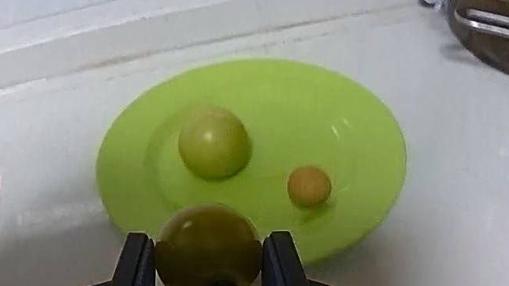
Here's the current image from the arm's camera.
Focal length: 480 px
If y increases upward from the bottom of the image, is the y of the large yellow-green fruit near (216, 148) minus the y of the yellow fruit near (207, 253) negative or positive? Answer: Positive
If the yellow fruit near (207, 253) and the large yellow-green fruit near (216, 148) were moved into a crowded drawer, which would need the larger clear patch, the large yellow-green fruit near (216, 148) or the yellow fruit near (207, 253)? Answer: The large yellow-green fruit
